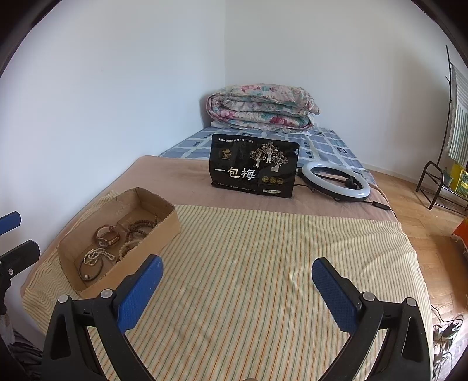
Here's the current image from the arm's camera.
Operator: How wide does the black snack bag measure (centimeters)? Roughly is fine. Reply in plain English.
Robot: Edge to edge, the black snack bag spans 15 cm.
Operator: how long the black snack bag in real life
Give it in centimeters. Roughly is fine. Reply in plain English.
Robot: At its longest, the black snack bag measures roughly 23 cm.
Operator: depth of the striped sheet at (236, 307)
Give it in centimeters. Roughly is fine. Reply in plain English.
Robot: The striped sheet at (236, 307) sits 24 cm from the camera.
